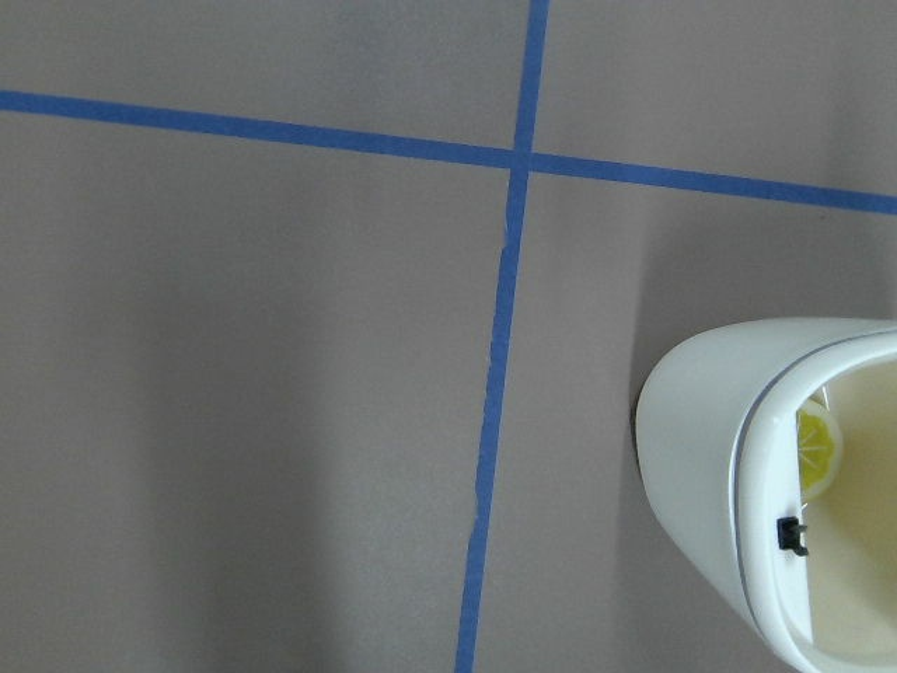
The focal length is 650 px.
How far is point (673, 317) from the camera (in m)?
0.360
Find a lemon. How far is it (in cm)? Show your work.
Pixel: (820, 442)
Edges: (820, 404), (820, 494)
Span in pixels = 494 − 404 = 90 px
Real span ≈ 4.9 cm
Depth = focal length × real span ÷ span in pixels = 650 × 4.9 ÷ 90 = 35.4 cm
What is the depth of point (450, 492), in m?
0.359
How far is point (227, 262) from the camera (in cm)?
34.2
